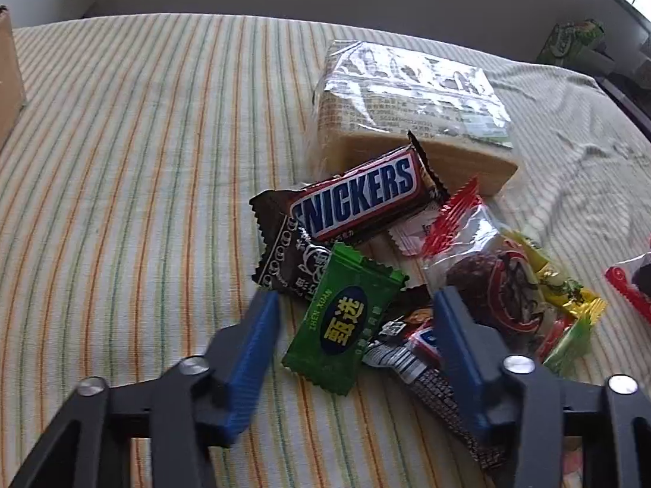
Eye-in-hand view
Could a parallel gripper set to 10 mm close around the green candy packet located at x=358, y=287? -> No.
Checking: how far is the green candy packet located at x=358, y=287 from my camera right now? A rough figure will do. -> Depth: 112 mm.
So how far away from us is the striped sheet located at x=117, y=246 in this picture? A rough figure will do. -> Maybe 118 mm.
